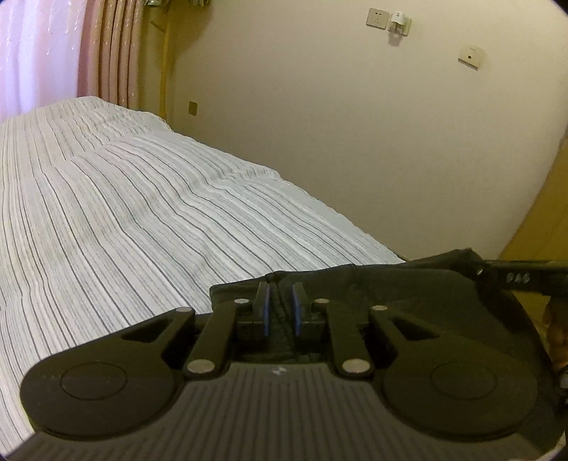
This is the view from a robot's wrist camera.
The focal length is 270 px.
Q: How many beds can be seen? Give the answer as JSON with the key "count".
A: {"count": 1}
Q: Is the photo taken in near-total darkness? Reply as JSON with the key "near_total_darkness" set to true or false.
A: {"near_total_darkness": false}
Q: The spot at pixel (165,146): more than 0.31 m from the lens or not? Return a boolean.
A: True
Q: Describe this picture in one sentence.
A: A black gripper is in front of dark fabric, with a bed under a pale wavy-lined cover, a plain wall and curtains behind.
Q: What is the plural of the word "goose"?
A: Geese
